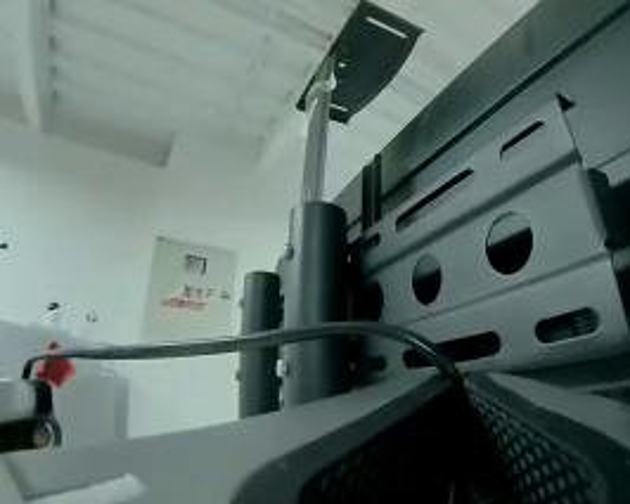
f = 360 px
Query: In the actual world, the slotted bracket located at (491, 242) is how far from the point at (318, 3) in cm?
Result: 175.6 cm
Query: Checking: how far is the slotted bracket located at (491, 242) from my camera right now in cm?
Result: 15.9 cm
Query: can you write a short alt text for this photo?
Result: a low-angle view of dark metal equipment with a tall pole and a slotted panel in a white room.
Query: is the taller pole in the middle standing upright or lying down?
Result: it's standing upright.
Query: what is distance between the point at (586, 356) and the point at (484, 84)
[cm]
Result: 30.8 cm
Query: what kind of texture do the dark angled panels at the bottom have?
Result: a perforated, mesh-like texture
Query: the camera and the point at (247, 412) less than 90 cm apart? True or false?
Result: True
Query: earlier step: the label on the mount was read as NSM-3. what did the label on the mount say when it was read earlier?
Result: the label on the mount was read as NSM-3.
